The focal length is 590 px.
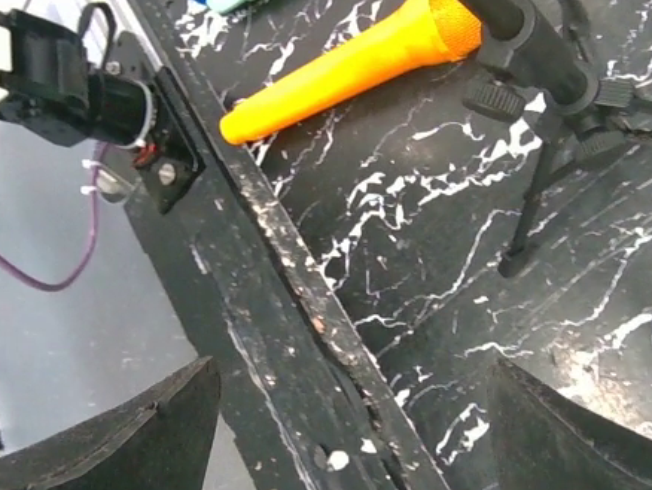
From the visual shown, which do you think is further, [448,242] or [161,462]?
[448,242]

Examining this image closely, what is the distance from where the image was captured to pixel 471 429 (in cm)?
35.4

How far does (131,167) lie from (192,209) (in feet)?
0.34

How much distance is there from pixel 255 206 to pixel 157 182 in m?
0.13

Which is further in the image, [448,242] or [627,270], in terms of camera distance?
[448,242]

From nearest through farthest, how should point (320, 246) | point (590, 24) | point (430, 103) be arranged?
point (590, 24) < point (430, 103) < point (320, 246)

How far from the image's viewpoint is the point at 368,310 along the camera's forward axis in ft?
1.35

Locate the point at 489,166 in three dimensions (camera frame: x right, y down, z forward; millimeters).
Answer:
(102, -49, 364)

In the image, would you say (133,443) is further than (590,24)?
No

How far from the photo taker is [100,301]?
62.4 centimetres

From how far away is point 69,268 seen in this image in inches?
26.23

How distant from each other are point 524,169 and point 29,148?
62.9cm

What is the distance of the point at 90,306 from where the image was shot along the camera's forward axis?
636 millimetres

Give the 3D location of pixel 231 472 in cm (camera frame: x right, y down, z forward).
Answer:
(-7.9, 19.1, 48.0)

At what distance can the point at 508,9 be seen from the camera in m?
0.18

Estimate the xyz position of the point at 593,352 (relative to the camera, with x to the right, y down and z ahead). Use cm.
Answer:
(14.9, 6.0, 31.4)

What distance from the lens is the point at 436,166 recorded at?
0.39 m

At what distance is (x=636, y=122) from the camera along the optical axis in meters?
0.31

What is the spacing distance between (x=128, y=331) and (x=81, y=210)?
16.0 cm

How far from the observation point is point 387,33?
1.224 feet

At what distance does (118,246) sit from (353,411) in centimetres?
32.4

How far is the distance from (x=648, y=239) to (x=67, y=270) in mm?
590

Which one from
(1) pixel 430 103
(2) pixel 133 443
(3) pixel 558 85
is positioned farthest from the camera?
(1) pixel 430 103
